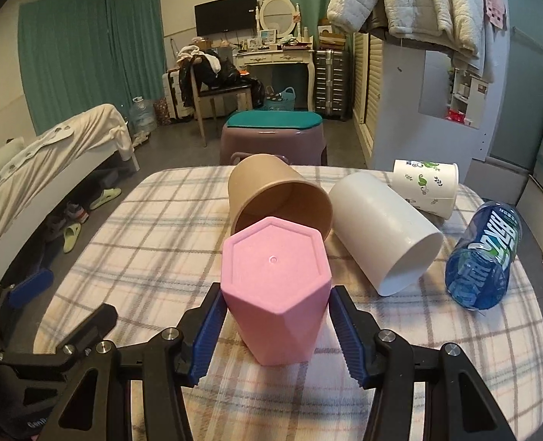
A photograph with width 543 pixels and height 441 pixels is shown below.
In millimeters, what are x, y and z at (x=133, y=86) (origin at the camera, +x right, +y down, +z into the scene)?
(-2042, -1985, 2631)

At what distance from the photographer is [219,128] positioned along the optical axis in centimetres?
211.6

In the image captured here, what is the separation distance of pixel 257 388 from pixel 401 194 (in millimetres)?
248

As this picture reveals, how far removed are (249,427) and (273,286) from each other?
0.363 ft

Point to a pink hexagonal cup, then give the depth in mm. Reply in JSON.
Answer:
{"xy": [274, 295], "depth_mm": 92}

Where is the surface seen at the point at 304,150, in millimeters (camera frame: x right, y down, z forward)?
(93, -202, 656)

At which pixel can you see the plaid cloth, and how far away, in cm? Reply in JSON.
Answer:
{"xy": [156, 246], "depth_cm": 24.8}

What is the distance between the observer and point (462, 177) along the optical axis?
102.3 centimetres

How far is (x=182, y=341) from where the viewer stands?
0.235ft

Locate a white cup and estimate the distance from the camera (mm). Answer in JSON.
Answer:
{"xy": [387, 230], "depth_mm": 155}

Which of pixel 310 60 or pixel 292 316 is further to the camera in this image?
pixel 310 60

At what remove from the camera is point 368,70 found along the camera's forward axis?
140.9 centimetres

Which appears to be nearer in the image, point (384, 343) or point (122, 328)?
point (384, 343)

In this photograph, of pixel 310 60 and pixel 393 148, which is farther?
pixel 310 60

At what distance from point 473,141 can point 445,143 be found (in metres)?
0.196

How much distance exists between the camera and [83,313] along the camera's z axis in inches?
6.95

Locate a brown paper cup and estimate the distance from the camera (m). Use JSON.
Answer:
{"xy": [279, 200], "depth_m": 0.266}

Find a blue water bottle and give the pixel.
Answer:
(481, 262)

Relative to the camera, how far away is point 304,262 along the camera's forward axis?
0.336 feet

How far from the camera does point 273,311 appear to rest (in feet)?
0.287

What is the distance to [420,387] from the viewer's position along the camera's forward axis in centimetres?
11.5

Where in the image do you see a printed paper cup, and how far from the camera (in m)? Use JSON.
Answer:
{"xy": [428, 184], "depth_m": 0.221}

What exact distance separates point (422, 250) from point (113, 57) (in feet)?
13.369
